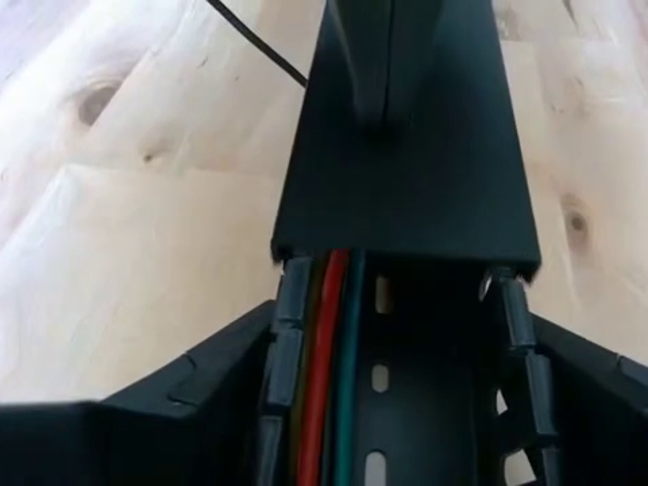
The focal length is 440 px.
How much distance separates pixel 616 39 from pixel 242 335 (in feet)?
0.794

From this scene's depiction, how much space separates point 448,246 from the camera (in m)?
0.095

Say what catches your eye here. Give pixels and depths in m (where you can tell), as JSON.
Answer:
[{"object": "cables", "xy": [328, 336]}, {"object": "flat cover", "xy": [401, 176], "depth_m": 0.106}]

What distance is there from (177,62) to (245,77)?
0.109ft

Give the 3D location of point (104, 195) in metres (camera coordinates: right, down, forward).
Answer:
(-0.074, -0.016, 0.153)

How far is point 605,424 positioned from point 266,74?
176 mm

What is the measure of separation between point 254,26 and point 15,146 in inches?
4.63

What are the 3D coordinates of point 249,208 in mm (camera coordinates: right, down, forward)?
(-24, -11, 145)

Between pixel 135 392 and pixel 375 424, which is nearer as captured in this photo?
pixel 135 392

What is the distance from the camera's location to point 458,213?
99mm

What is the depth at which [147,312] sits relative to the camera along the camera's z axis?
4.93 inches

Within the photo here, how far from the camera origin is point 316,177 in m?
0.107

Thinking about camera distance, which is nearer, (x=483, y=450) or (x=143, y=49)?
(x=483, y=450)

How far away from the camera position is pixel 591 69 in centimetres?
19.4

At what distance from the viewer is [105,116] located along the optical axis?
0.582 feet

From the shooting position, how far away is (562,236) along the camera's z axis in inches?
5.25

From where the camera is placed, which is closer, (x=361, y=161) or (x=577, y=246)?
(x=361, y=161)

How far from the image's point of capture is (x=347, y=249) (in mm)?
97
